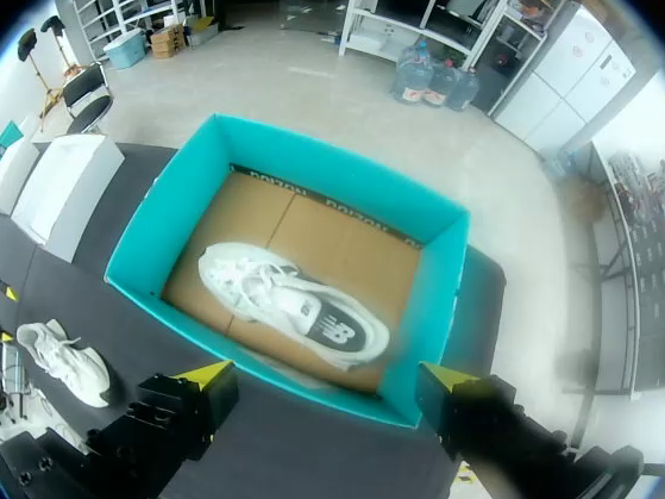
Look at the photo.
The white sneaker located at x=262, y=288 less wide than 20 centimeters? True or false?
true
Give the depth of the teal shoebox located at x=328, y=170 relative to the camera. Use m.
0.349 meters
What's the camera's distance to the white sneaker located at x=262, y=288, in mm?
308 millimeters
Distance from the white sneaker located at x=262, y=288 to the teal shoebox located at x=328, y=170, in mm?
194 millimeters
